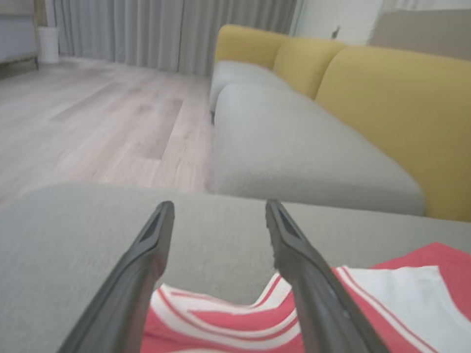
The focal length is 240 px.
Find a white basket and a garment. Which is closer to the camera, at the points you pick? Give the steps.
White basket: at (47, 32), depth: about 245.3 cm
Garment: at (437, 305), depth: about 25.3 cm
Depths: 25.3 < 245.3
Closer: garment
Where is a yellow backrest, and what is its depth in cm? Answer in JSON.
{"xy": [439, 109], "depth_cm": 70.3}
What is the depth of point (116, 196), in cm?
37.8
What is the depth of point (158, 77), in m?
2.919
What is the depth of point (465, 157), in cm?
61.2
